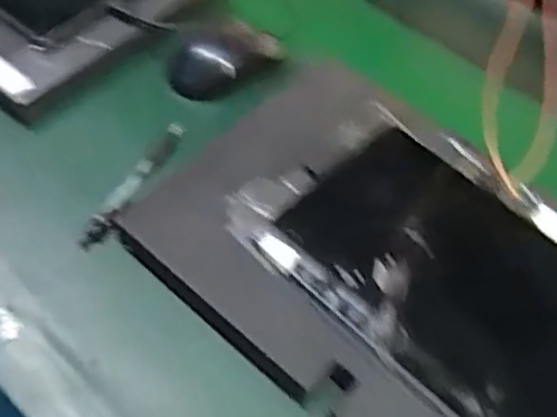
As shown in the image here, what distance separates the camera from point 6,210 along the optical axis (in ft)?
1.686

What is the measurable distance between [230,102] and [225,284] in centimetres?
18.5

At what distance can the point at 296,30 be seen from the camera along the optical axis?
27.90 inches

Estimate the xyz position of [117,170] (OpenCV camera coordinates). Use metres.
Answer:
(-0.128, -0.030, 0.544)

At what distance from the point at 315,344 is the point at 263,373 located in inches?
1.58

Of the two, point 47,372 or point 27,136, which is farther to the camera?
point 27,136

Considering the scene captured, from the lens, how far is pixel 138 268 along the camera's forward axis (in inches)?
19.79

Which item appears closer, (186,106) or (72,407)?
(72,407)

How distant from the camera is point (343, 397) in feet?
1.520

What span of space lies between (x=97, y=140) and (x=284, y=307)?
208mm

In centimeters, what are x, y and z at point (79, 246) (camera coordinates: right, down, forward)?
(-14.8, 2.9, 51.0)

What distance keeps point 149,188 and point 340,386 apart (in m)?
0.209

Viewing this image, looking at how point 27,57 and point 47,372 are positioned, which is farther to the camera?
point 27,57

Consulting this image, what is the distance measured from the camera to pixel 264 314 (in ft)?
1.591

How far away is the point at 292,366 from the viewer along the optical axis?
47.0 centimetres

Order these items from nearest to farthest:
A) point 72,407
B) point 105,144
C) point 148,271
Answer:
1. point 72,407
2. point 148,271
3. point 105,144

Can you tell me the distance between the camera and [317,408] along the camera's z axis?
1.521 ft

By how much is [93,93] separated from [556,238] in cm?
38.6

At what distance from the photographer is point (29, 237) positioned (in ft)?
1.660

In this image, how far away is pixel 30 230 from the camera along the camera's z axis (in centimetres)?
50.9

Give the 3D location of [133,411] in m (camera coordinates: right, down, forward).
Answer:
(-0.095, 0.132, 0.452)

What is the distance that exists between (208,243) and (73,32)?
241 millimetres

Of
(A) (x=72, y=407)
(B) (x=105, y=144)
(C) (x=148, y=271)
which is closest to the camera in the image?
(A) (x=72, y=407)
